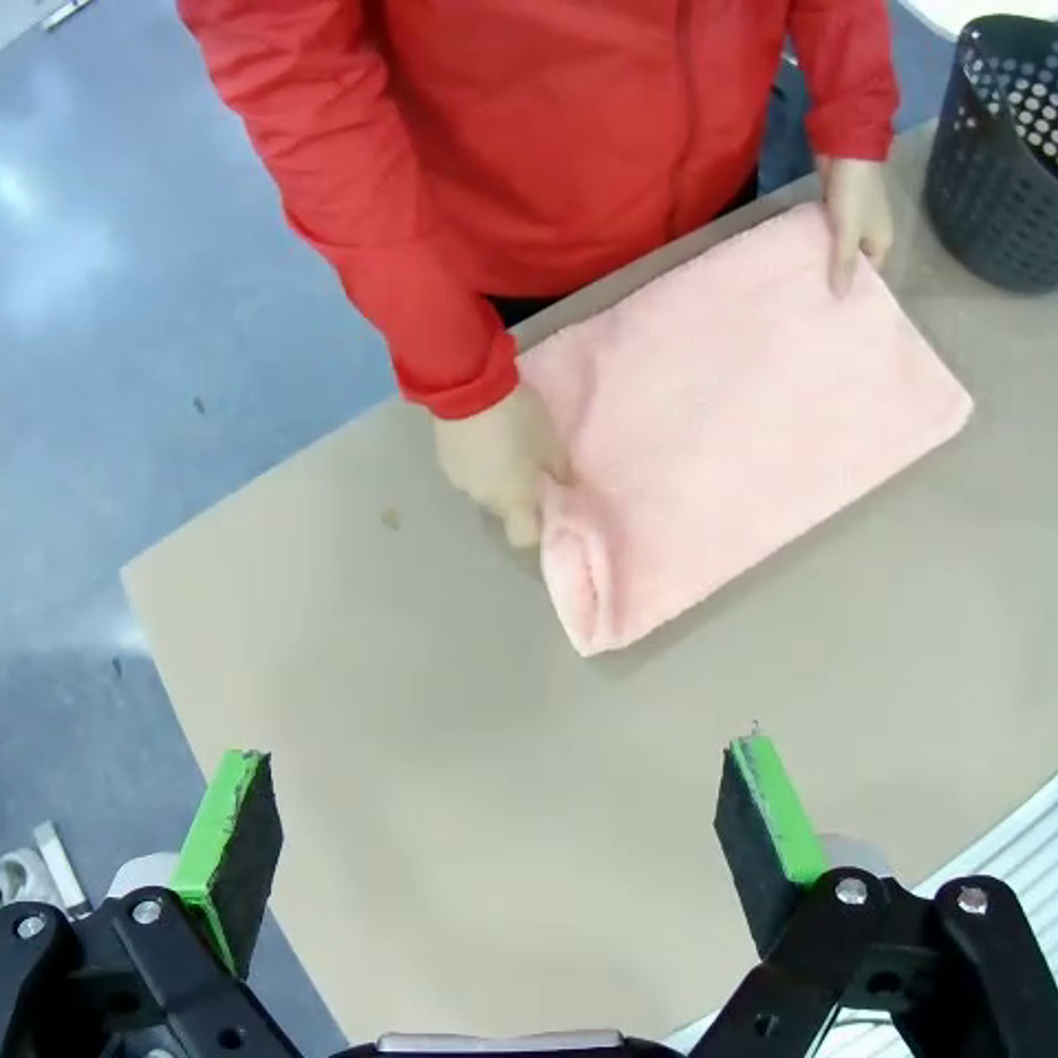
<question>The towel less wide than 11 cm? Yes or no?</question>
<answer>No.</answer>
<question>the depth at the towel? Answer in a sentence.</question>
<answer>I'd estimate 66.1 cm.</answer>
